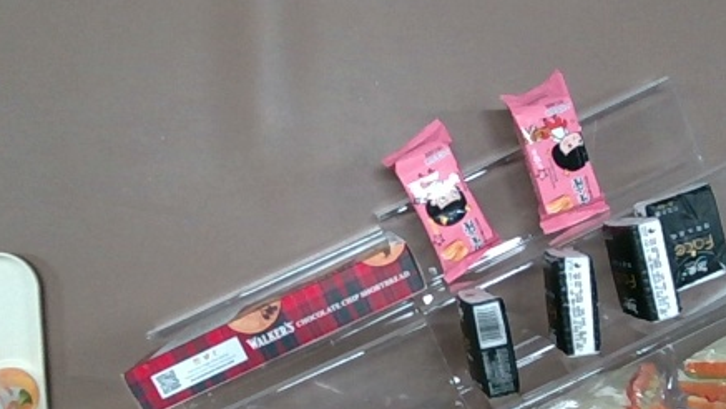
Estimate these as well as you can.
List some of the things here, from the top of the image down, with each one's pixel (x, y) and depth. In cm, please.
- pink snack packet: [427, 168], 51.7 cm
- pink snack packet: [567, 187], 52.4 cm
- small black box: [642, 273], 45.6 cm
- small black box: [570, 283], 45.5 cm
- small black box: [484, 325], 45.6 cm

